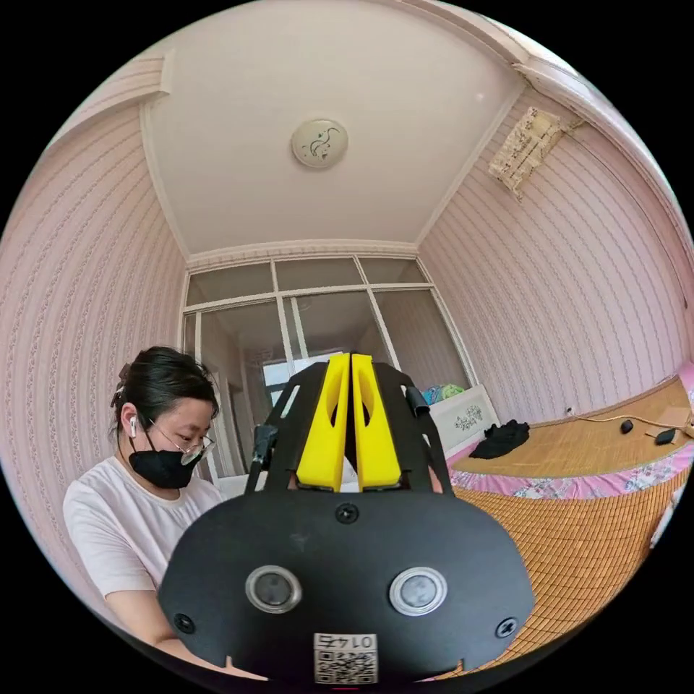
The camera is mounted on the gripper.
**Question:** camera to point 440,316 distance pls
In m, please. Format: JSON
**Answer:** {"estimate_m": 2.39}

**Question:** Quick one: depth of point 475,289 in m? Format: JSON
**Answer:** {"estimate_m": 1.83}

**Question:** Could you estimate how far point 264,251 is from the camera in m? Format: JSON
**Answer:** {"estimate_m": 2.06}

